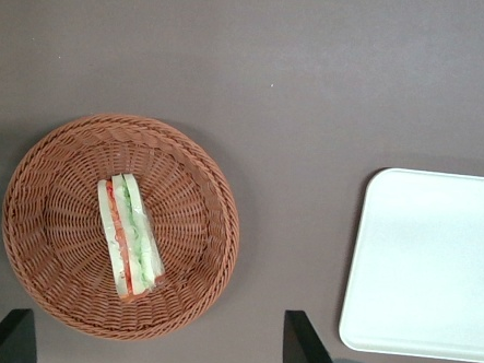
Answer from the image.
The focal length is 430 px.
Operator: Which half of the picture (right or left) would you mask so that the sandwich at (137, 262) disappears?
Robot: left
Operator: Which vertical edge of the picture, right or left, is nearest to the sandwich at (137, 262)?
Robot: left
